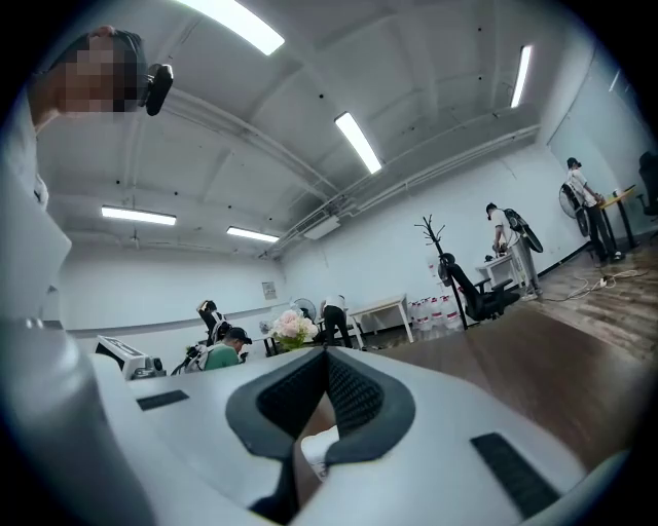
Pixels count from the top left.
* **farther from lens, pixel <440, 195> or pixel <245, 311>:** pixel <245, 311>
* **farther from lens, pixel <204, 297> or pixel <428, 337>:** pixel <204, 297>
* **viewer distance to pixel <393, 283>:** 9.9 ft
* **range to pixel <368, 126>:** 6.7 ft
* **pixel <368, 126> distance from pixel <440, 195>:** 6.1 ft
